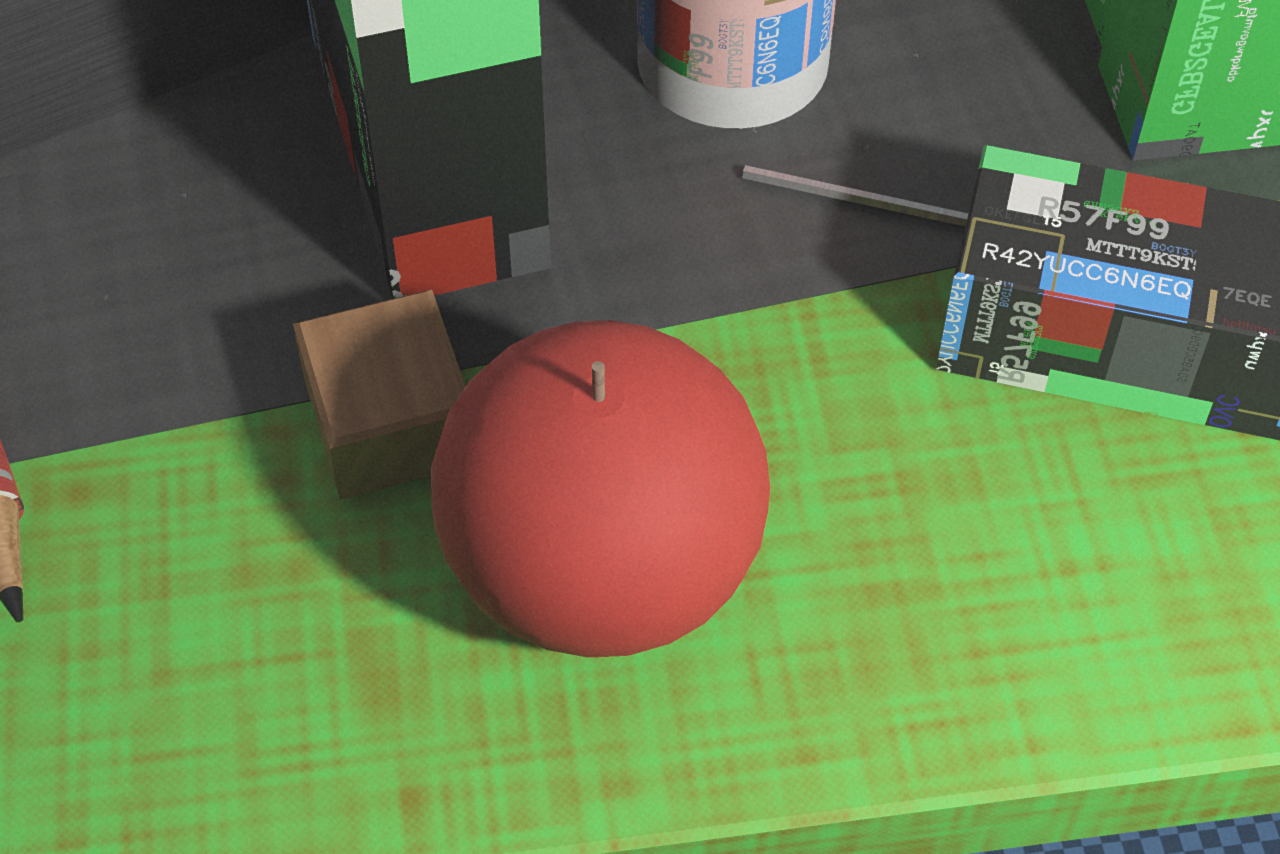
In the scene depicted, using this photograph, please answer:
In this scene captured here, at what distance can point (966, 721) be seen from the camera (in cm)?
46.7

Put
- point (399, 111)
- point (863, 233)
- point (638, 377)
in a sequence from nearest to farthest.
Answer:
point (638, 377) → point (399, 111) → point (863, 233)

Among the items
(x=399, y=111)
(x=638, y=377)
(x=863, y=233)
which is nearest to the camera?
(x=638, y=377)

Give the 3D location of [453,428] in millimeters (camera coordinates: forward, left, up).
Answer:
(447, 39, 0)

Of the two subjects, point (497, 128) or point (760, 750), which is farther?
point (497, 128)

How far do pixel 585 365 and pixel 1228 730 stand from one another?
0.527 ft

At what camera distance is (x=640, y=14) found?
0.560m

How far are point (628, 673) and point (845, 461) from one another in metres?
0.076

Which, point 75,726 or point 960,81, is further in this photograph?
point 960,81

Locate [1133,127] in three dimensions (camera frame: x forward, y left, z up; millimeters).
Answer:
(557, -127, 77)

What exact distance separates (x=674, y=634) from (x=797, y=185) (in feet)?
0.494

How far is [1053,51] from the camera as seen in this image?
1.916 feet

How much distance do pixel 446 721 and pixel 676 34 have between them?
0.618 ft

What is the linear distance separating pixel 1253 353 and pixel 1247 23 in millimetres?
90

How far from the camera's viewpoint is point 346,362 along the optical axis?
493 mm

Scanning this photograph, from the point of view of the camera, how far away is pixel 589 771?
0.460 meters

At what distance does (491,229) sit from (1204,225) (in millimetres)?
167

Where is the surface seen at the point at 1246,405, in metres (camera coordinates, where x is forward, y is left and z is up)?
(0.502, -0.141, 0.005)

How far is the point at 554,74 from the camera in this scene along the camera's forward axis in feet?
1.898

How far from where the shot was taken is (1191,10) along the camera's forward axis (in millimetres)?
518

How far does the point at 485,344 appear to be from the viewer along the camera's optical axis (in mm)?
526

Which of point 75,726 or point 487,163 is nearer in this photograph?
point 75,726

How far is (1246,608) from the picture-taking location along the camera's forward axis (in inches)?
19.06
